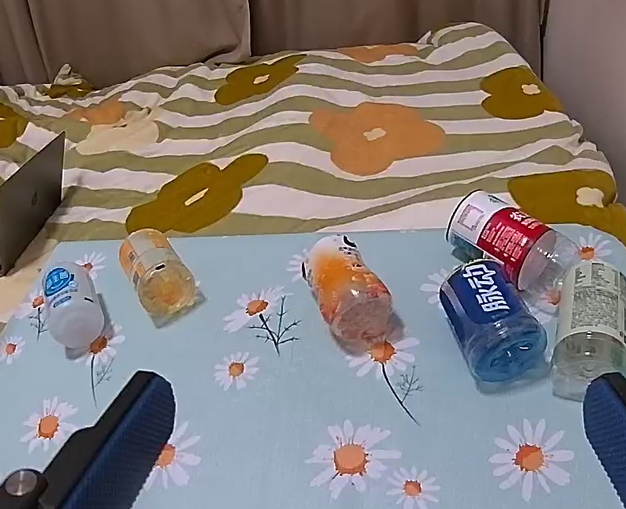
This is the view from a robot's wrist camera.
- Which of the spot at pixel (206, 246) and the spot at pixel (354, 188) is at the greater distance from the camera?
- the spot at pixel (354, 188)
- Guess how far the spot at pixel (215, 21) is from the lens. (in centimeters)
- It's about 144.5 cm away.
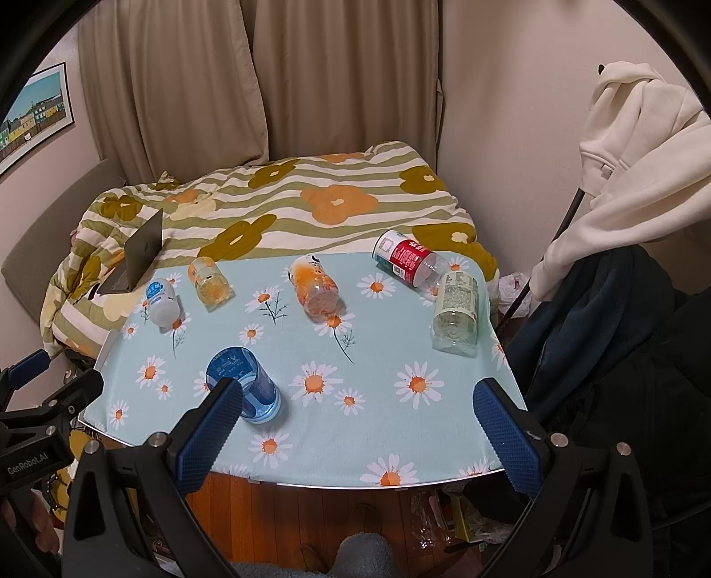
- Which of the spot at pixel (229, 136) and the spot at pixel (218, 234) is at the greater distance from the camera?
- the spot at pixel (229, 136)
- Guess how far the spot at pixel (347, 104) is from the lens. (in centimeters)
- It's about 123.5 cm away.
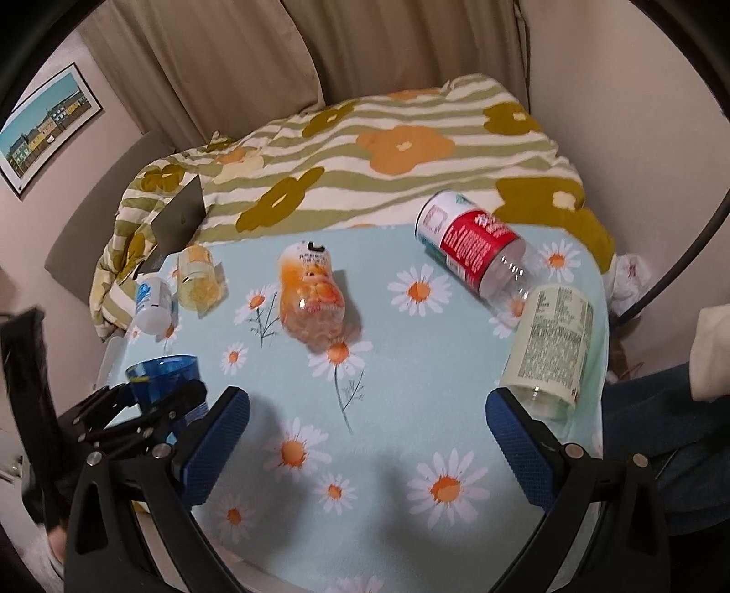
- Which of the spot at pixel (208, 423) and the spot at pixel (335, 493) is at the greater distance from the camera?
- the spot at pixel (335, 493)
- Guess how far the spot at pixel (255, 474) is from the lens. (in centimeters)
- It's about 22.0 cm away.
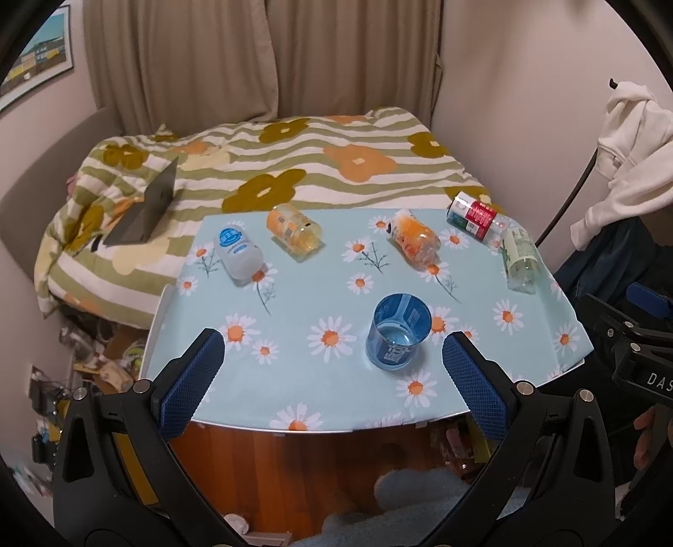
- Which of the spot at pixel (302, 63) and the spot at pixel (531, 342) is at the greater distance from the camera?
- the spot at pixel (302, 63)
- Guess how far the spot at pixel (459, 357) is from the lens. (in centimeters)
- It's about 9.2 cm away.
